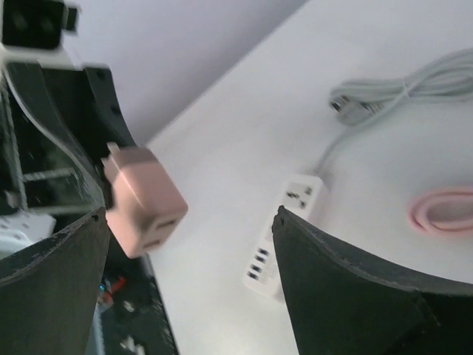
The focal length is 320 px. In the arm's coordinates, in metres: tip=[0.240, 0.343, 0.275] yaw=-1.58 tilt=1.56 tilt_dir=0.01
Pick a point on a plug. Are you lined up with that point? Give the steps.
Plug: pixel (145, 200)
Where the gripper would land, going straight down: (349, 325)
Gap right in the picture ≈ -0.016 m
Gap up in the picture ≈ 0.006 m
Picture right, in the arm's axes = (cos(yaw), sin(yaw)) = (cos(-1.58), sin(-1.58)) = (-0.009, -1.000)
Picture up, in the arm's axes = (-sin(yaw), cos(yaw)) = (1.000, -0.009)
Move = gap right · picture right + gap up · picture up = -0.016 · (-0.009, -1.000) + 0.006 · (1.000, -0.009) = (0.006, 0.016) m
New position = tip + move = (0.240, 0.343) + (0.006, 0.016) = (0.246, 0.359) m
Distance to move = √(0.006² + 0.016²) = 0.017 m
Lined up (within 0.02 m)? 0.017 < 0.02, so yes
